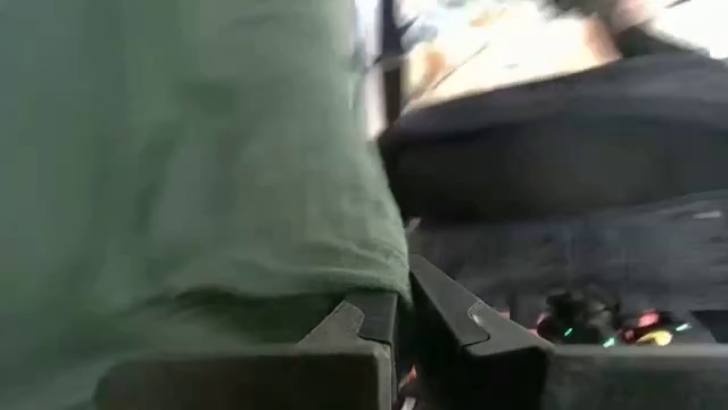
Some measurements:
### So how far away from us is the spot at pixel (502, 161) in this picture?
About 24.9 in

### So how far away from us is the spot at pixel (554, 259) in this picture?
About 22.7 in

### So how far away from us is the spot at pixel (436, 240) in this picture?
About 26.0 in

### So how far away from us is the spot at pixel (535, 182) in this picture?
About 23.9 in

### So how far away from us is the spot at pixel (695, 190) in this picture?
About 20.8 in

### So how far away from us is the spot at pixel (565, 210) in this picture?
About 23.1 in

